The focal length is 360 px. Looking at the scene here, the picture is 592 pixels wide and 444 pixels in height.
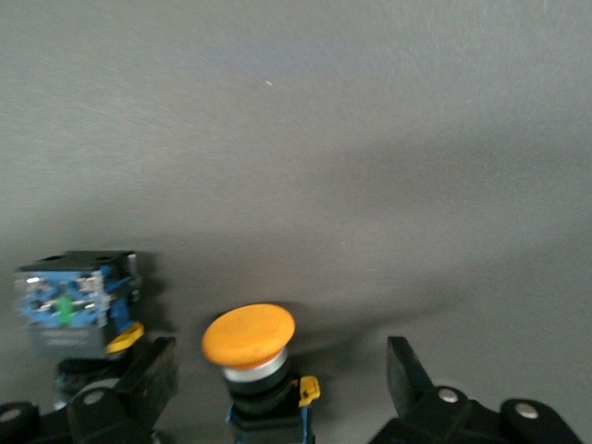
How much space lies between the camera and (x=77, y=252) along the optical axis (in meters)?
0.166

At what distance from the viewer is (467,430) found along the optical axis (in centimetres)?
9.4

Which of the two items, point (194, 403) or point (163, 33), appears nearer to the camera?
point (163, 33)

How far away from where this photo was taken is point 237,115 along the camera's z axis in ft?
0.491

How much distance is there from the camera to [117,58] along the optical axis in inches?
5.78

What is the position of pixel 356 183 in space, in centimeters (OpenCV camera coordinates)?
(2.5, -1.7, 15.4)

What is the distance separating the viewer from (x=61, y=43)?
14.6 cm

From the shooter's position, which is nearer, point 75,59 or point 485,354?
point 75,59

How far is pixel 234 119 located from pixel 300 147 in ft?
0.098

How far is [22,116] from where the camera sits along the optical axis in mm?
154

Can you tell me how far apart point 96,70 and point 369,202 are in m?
0.128

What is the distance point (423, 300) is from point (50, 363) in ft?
0.622

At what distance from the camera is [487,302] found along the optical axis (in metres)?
0.165

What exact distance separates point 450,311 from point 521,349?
1.58 inches

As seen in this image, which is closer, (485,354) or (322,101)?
(322,101)

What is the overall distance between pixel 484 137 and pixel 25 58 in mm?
194

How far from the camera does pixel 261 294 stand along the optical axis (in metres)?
0.168

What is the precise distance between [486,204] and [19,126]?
20.6cm

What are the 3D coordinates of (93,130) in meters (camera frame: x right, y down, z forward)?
(-0.089, -0.040, 0.154)

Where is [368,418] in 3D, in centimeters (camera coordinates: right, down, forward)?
(3.6, 10.0, 18.2)

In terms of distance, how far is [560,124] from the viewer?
0.146 meters
